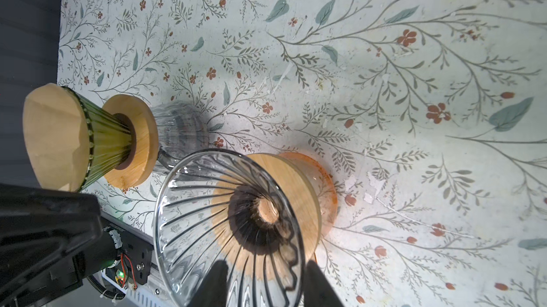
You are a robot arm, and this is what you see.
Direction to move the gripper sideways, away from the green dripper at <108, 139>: right.
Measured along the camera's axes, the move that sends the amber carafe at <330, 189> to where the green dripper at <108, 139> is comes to 0.218 meters left, 0.052 meters up and 0.045 meters back.
